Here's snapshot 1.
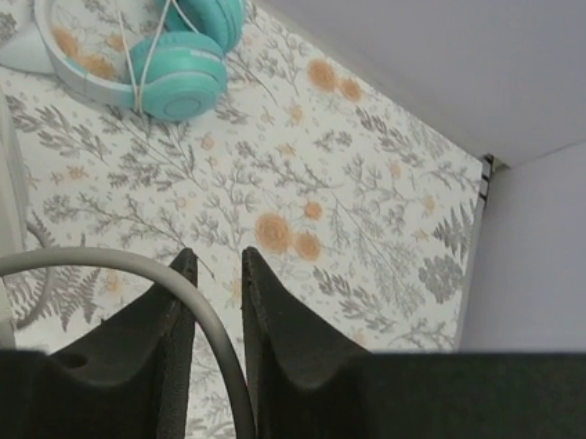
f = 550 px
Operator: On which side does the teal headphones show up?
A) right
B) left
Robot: B) left
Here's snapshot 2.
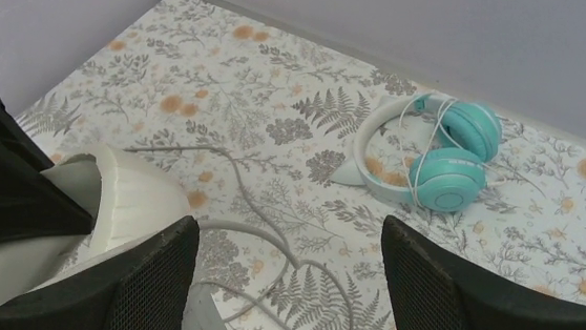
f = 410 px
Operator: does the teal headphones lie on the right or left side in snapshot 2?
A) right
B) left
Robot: A) right
